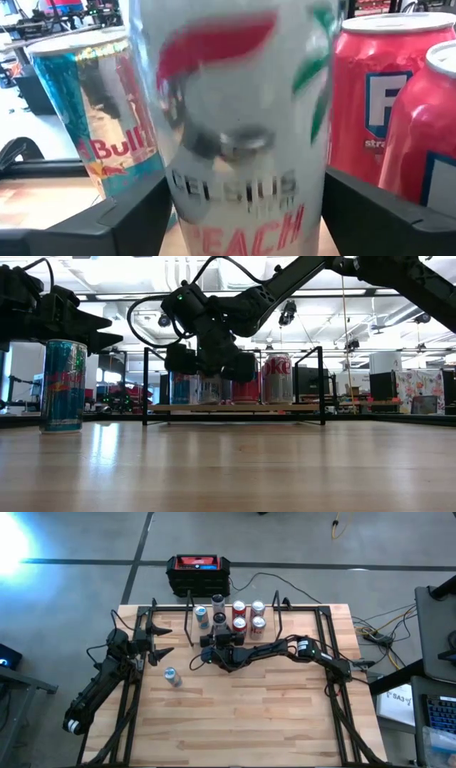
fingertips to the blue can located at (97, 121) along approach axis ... 33 millimetres
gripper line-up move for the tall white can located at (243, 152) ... left by 7 millimetres / up by 29 millimetres
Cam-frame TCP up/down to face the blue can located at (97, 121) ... up
